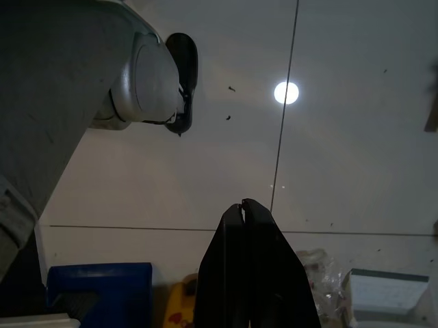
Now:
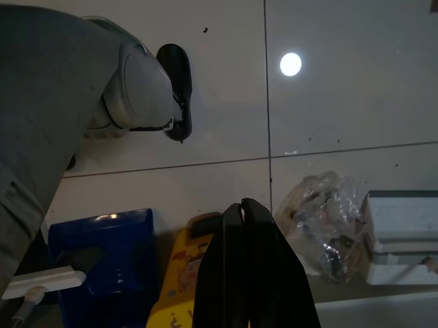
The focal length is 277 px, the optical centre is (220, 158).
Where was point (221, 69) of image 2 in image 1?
[236, 150]
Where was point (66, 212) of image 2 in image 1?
[67, 257]
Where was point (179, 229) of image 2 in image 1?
[175, 283]
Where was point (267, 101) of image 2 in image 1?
[273, 182]
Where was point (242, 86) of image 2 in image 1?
[253, 167]
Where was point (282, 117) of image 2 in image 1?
[285, 198]
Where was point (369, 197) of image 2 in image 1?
[351, 274]
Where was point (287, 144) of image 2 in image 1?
[286, 221]
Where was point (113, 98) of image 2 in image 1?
moved
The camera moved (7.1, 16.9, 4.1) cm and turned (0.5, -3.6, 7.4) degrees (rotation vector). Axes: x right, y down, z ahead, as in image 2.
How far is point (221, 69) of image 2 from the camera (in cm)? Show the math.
In image 1: (236, 150)
Lens distortion: small
Corrected for the turn = (236, 150) rotated by (-0.5, 3.6, -7.4) degrees = (252, 149)
Parallax in y = 149 − 69 = 80 px
Pixels from centre = 149 − 158 = -9 px
Depth = (focal length × move down − pixels from centre × move ahead) ÷ parallax = (277 × 16.9 − (-9) × 4.1) ÷ 80 = (4681.3 − (-36.9)) ÷ 80 = 4718.2 ÷ 80 = 59.0 cm
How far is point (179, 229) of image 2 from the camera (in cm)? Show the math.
In image 1: (175, 283)
Lens distortion: small
Corrected for the turn = (175, 283) rotated by (-0.5, 3.6, -7.4) degrees = (209, 289)
Parallax in y = 289 − 229 = 60 px
Pixels from centre = 289 − 158 = 131 px
Depth = (focal length × move down − pixels from centre × move ahead) ÷ parallax = (277 × 16.9 − 131 × 4.1) ÷ 60 = (4681.3 − 537.1) ÷ 60 = 4144.2 ÷ 60 = 69.1 cm
